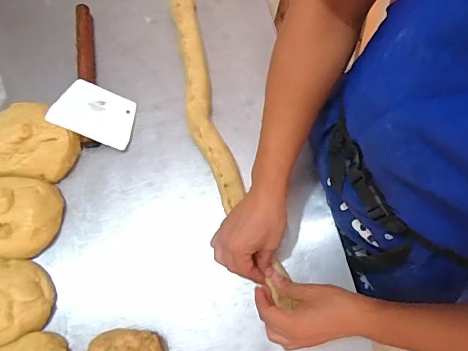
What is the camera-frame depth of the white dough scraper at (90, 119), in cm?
65.4
